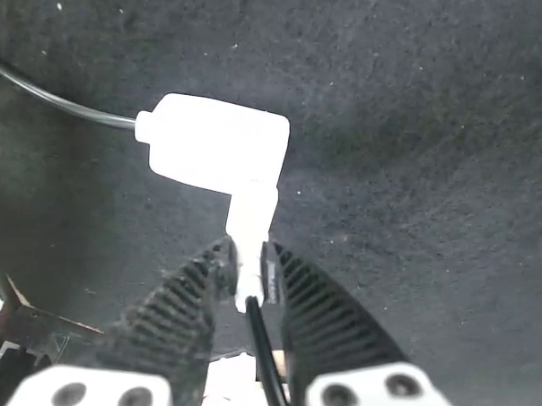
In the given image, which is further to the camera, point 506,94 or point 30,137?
point 30,137

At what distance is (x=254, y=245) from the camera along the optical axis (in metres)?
0.14

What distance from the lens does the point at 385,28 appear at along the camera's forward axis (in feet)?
0.43

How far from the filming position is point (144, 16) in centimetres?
13.4

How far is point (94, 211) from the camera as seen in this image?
192 millimetres

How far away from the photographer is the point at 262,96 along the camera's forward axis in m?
0.15

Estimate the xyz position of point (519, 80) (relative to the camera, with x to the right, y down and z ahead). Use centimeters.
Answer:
(8.5, -4.2, 13.9)

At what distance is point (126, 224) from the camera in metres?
0.20

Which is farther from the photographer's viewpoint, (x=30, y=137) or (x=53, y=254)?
(x=53, y=254)

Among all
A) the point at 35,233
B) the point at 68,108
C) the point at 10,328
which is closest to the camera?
the point at 68,108

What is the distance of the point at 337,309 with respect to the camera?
0.10 m

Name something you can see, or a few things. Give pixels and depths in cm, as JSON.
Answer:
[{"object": "white outlet socket", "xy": [215, 144], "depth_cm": 14.7}, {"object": "black cloth", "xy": [421, 122], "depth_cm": 15.1}, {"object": "white plug", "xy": [251, 212], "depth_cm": 13.9}]

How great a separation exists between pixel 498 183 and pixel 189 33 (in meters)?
0.13

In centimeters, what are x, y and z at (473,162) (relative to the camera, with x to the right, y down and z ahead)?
(8.0, -1.6, 16.1)

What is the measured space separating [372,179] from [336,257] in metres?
0.05

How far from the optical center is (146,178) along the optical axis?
0.18 meters

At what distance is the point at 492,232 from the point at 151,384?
163mm

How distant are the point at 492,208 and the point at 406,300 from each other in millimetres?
69
